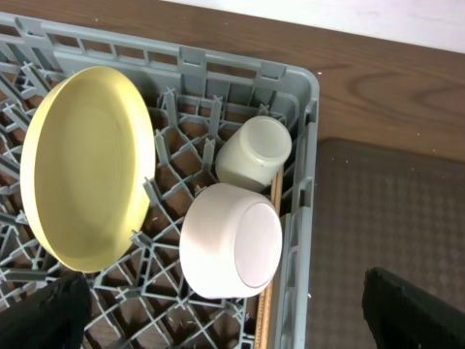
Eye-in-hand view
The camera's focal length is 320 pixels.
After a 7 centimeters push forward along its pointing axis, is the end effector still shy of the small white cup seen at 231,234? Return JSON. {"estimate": true}
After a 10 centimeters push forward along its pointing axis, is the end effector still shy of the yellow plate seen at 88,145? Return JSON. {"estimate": true}
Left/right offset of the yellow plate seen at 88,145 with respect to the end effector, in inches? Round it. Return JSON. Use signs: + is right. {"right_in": -5}
